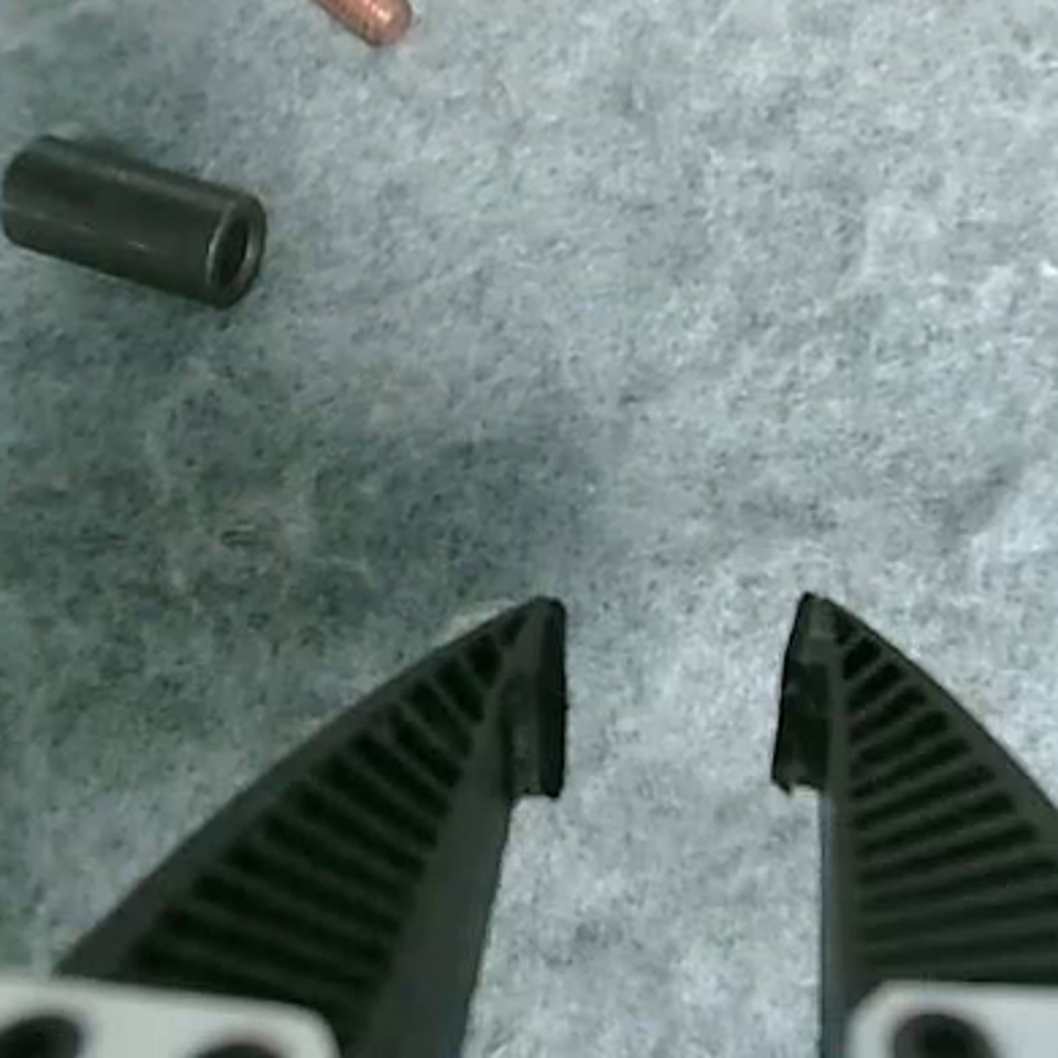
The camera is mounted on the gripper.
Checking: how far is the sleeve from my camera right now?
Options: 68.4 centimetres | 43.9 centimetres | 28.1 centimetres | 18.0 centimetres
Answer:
18.0 centimetres
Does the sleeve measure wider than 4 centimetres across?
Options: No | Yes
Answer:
No
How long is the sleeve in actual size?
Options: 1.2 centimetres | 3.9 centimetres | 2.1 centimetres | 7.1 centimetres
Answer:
3.9 centimetres
